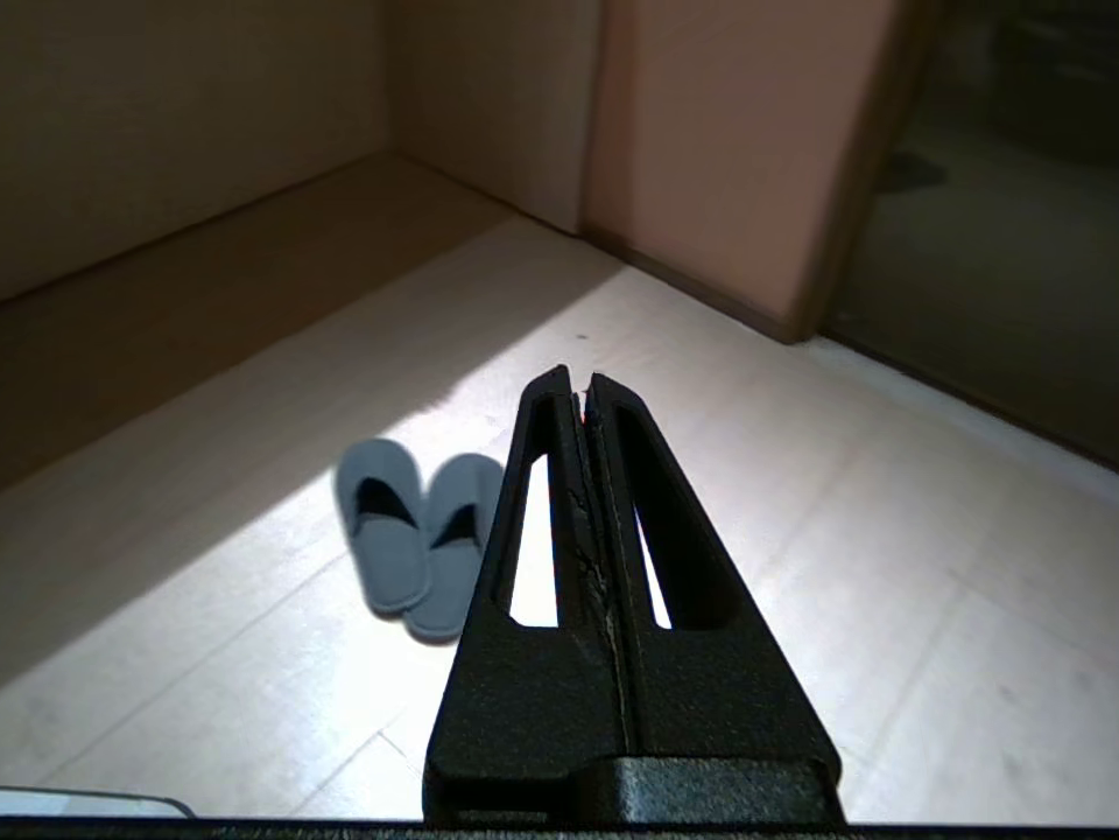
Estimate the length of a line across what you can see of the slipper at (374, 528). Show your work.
Actual span ≈ 8.9 cm
Edges: (345, 533), (416, 521)
Span in the image = √((416 − 345)² + (533 − 521)²) = 72 px
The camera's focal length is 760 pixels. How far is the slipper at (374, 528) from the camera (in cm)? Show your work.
Distance from the camera = focal length × actual span ÷ span in the image = 760 × 8.9 ÷ 72 = 93.9 cm
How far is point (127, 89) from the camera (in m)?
1.210
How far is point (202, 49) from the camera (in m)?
1.269
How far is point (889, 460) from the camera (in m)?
1.091
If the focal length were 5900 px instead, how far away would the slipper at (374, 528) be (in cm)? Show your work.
Distance from the camera = focal length × actual span ÷ span in the image = 5900 × 8.9 ÷ 72 = 729.3 cm
